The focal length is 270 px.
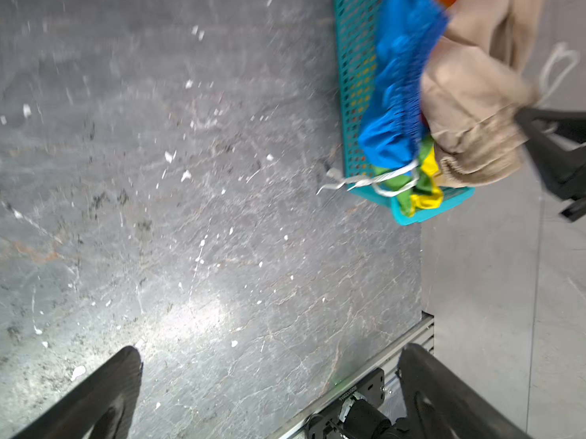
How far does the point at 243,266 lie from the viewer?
33.4cm

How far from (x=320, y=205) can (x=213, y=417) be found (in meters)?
0.297

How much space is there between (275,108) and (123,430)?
32.7 centimetres

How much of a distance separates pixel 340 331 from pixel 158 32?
46.4 centimetres

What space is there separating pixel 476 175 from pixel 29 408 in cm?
49.6

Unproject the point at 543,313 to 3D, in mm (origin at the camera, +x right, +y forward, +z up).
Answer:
(457, 533, -161)

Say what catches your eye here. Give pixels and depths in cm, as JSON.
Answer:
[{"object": "blue shorts", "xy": [398, 89], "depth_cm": 28.1}]

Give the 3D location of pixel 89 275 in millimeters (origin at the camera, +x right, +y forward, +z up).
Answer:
(-187, 231, -48)

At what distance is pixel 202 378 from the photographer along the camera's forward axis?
1.026 feet

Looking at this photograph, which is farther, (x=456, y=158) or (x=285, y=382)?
(x=285, y=382)

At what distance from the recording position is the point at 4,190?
190mm

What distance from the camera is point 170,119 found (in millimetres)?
262

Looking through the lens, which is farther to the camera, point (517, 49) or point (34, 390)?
point (517, 49)

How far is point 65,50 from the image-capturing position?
0.671 ft

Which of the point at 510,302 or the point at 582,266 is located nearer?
the point at 582,266

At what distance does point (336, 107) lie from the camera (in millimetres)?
411

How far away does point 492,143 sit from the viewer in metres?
0.309

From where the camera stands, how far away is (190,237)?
28.7 cm
